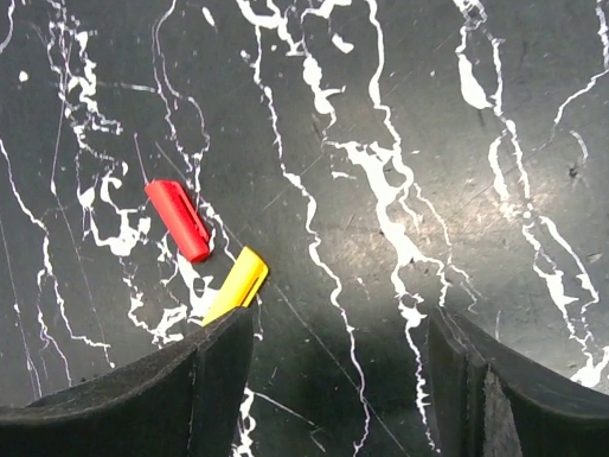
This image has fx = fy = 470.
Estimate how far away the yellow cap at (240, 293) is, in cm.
21.4
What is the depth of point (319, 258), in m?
0.217
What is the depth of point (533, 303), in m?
0.206
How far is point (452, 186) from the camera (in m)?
0.212
